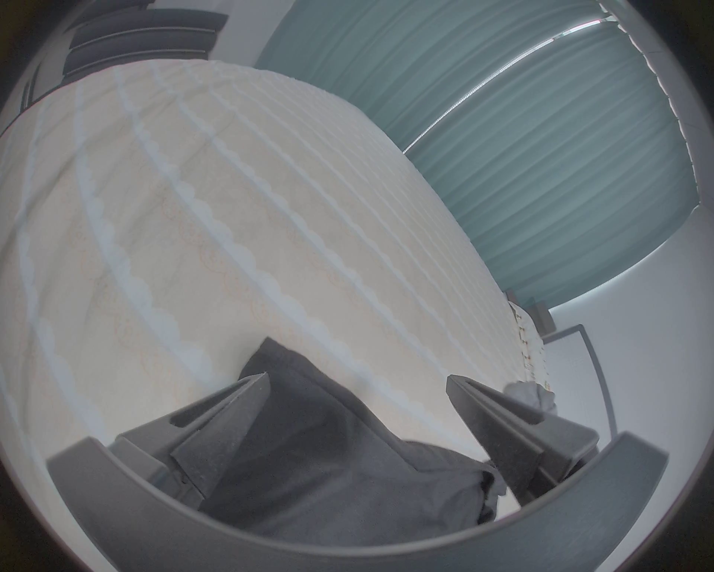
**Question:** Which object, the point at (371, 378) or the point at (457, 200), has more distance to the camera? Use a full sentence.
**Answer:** Comparing the point at (457, 200) and the point at (371, 378), the more distant object is the point at (457, 200).

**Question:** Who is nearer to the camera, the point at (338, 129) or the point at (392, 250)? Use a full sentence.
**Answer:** When the point at (338, 129) and the point at (392, 250) are compared by distance to the camera, the closer is the point at (392, 250).

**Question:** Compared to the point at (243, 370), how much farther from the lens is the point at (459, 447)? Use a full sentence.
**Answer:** The depth of the point at (459, 447) exceeds that of the point at (243, 370) by 98 mm.

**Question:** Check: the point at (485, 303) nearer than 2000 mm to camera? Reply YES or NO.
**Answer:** YES.

